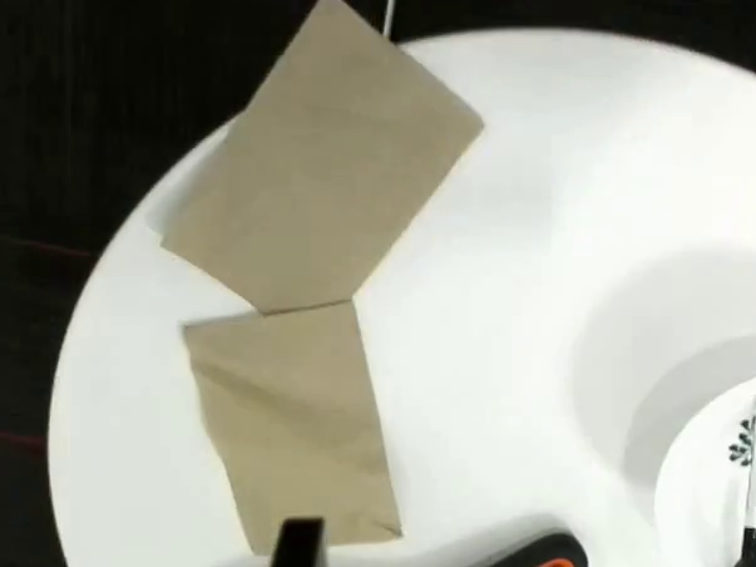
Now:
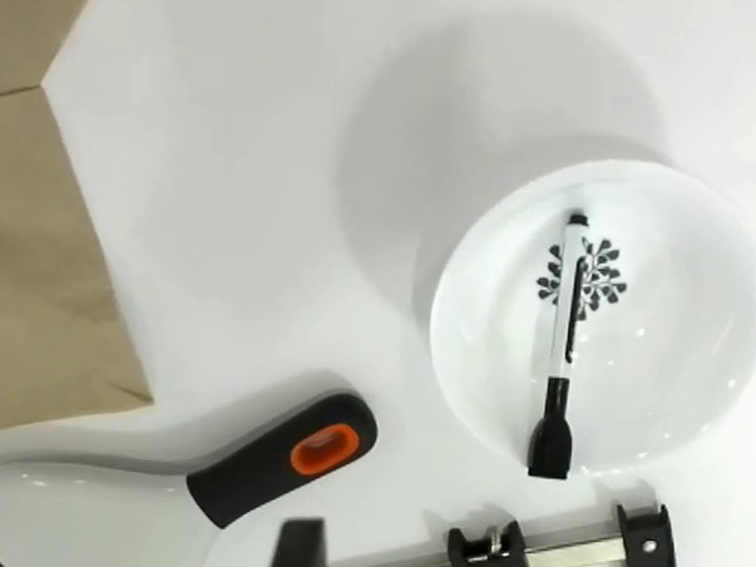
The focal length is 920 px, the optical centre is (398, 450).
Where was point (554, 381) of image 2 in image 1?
[749, 531]
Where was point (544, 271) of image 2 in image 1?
[735, 440]
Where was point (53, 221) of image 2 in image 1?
[346, 397]
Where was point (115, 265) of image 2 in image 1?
[389, 430]
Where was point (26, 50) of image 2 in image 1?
[346, 274]
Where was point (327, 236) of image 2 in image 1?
[560, 411]
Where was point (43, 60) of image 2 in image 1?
[357, 281]
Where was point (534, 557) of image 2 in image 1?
out of view
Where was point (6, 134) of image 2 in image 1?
[321, 334]
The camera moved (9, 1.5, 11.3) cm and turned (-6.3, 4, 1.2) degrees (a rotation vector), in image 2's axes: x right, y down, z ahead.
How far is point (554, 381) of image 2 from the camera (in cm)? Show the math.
In image 1: (749, 531)
Lens distortion: small
Without the rotation = (749, 531) rotated by (6.3, -4, -1.2) degrees = (677, 422)
Parallax in x = 677 - 554 = 123 px
Pixels from centre = 677 - 398 = 279 px
Depth = (focal length * move right - pixels from centre * move ahead) / parallax = (920 * 9 - 279 * 11.3) / 123 = (8280 - 3152.7) / 123 = 5127.3 / 123 = 41.7 cm
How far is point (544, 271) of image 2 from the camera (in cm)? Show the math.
In image 1: (735, 440)
Lens distortion: small
Without the rotation = (735, 440) rotated by (6.3, -4, -1.2) degrees = (665, 333)
Parallax in x = 665 - 544 = 121 px
Pixels from centre = 665 - 398 = 267 px
Depth = (focal length * move right - pixels from centre * move ahead) / parallax = (920 * 9 - 267 * 11.3) / 121 = (8280 - 3017.1) / 121 = 5262.9 / 121 = 43.5 cm
